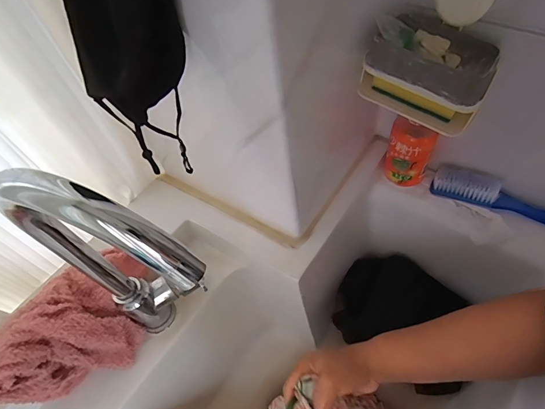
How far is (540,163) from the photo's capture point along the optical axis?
0.44 metres

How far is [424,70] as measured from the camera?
33.9 cm

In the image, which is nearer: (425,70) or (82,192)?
(82,192)

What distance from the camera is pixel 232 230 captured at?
50.7 cm

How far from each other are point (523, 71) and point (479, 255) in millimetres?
253

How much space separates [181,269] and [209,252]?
0.32 meters

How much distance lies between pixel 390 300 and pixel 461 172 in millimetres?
246

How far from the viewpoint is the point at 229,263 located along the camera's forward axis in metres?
0.53

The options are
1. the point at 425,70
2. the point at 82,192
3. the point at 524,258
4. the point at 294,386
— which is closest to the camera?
the point at 82,192

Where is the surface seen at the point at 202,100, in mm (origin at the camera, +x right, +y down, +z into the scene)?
(-73, -110, 391)

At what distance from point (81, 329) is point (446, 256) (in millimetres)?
506

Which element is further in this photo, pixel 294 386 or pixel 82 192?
pixel 294 386

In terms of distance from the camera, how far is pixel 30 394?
15.54 inches

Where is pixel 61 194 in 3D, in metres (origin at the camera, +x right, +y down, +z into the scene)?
(-0.116, -0.005, 0.208)

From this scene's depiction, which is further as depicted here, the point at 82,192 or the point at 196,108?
the point at 196,108

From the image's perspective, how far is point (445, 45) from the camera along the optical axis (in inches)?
14.98

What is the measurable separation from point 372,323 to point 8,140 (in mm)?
580

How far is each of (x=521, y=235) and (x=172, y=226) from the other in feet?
1.65

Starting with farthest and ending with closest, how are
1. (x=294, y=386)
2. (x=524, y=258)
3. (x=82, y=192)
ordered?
(x=524, y=258) > (x=294, y=386) > (x=82, y=192)

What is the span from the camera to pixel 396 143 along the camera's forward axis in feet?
1.59

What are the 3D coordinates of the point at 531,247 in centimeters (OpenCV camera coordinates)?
(36.0, 5.9, 45.4)

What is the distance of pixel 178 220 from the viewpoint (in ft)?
1.77

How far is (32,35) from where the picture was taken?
1.151 ft
